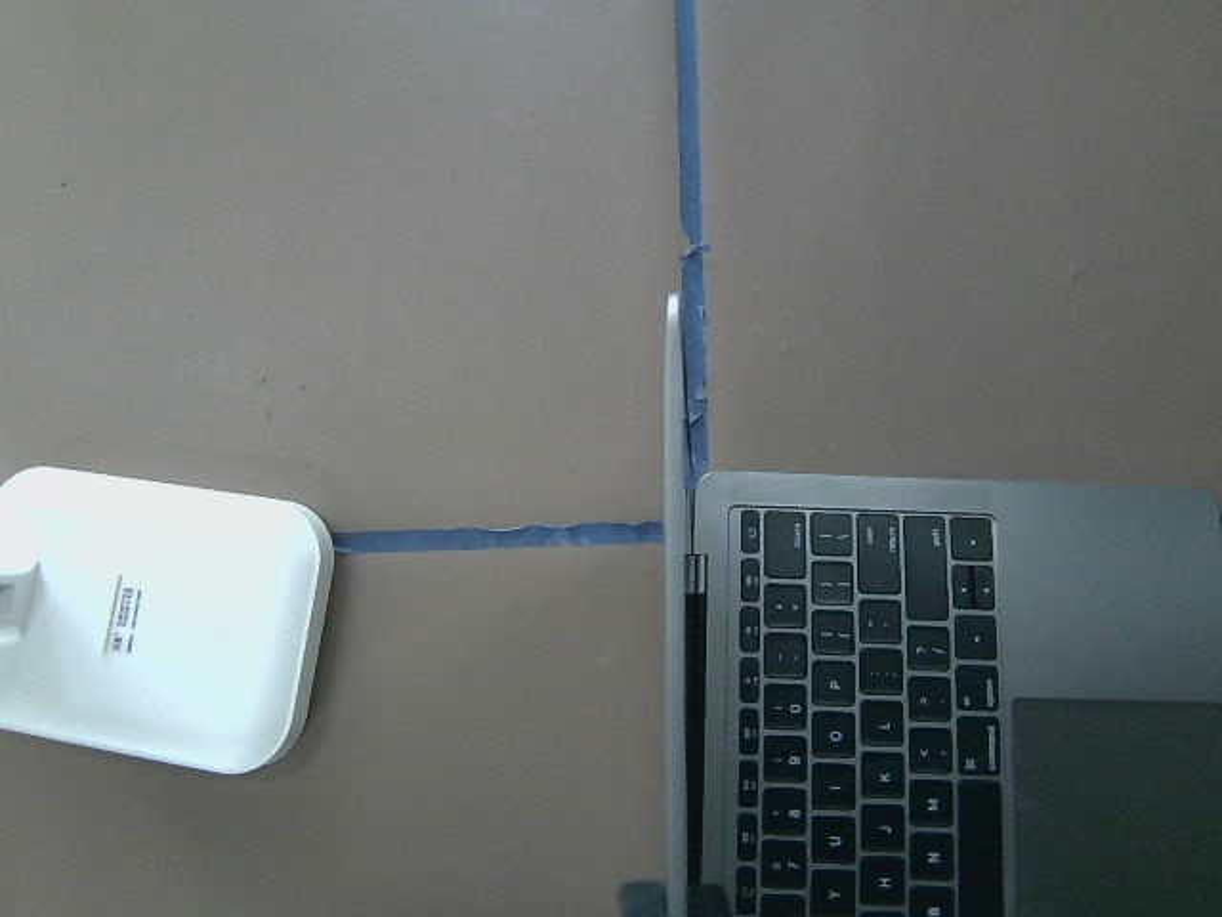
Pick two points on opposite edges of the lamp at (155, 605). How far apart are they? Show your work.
Physical size ≈ 12.0 cm
Edges: (134, 755), (173, 486)
Apparent size = √((173 - 134)² + (755 - 486)²) = 272 px
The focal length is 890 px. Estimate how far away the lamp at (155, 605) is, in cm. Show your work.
Depth = focal length × physical size / apparent size = 890 × 12.0 / 272 = 39.3 cm
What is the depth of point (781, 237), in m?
0.402
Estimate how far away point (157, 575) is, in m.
0.400
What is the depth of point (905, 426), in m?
0.376
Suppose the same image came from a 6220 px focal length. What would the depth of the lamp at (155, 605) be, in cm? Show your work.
Depth = focal length × physical size / apparent size = 6220 × 12.0 / 272 = 274.4 cm
